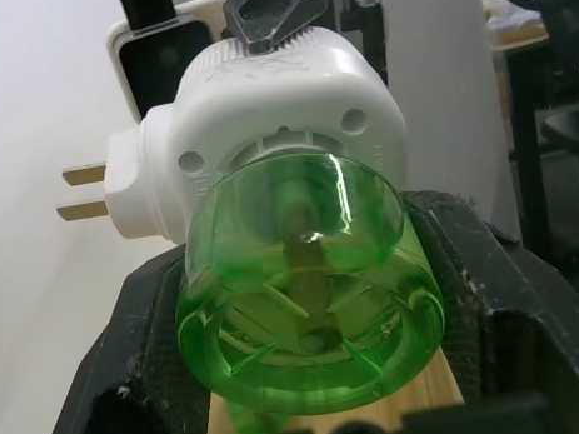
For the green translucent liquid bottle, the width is 40 mm.
